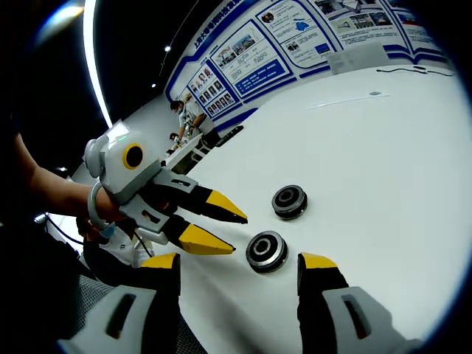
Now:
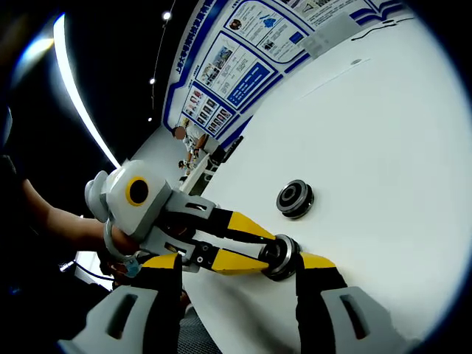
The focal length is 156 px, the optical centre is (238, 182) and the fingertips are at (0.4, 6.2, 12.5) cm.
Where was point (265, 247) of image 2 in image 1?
[255, 239]
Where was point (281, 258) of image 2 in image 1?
[270, 253]
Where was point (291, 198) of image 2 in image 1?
[287, 201]
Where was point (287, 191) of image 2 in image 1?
[284, 193]
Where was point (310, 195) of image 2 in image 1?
[305, 202]
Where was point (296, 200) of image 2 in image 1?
[292, 203]
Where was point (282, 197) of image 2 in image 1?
[278, 197]
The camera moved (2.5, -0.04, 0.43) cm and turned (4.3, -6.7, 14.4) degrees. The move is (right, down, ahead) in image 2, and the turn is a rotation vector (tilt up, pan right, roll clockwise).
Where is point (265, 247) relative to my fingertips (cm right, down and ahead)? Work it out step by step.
Match in image 1: (255, 239)
Lens distortion: small
Corrected for the turn = (255, 239) rotated by (-4.3, 6.7, -14.4) degrees = (290, 245)
Parallax in x = 290 − 265 = 25 px
Pixels from centre = 290 − 238 = 52 px
Depth = (focal length × move right − pixels from centre × move ahead) / parallax = (156 × 2.5 − 52 × 0.43) / 25 = (390 − 22.36) / 25 = 367.64 / 25 = 14.7 cm
Right of the camera ≈ 2.6 cm
Down from the camera ≈ 6.6 cm
From the fingertips = (right, down, depth) − fingertips = (2.6, 6.6, 14.7) − (0.4, 6.2, 12.5) = (2.2, 0.4, 2.2) cm
Between the fingers? no
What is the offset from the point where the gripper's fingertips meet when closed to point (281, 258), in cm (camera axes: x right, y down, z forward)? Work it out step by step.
Match in image 1: (270, 253)
Lens distortion: large, but it mostly cancels out here
Corrected for the turn = (270, 253) rotated by (-4.3, 6.7, -14.4) degrees = (311, 257)
Parallax in x = 311 − 281 = 30 px
Pixels from centre = 311 − 238 = 73 px
Depth = (focal length × move right − pixels from centre × move ahead) / parallax = (156 × 2.5 − 73 × 0.43) / 30 = (390 − 31.39) / 30 = 358.61 / 30 = 12.0 cm
Right of the camera ≈ 3.7 cm
Down from the camera ≈ 6.6 cm
From the fingertips = (right, down, depth) − fingertips = (3.7, 6.6, 12.0) − (0.4, 6.2, 12.5) = (3.3, 0.4, -0.5) cm
Between the fingers? maybe
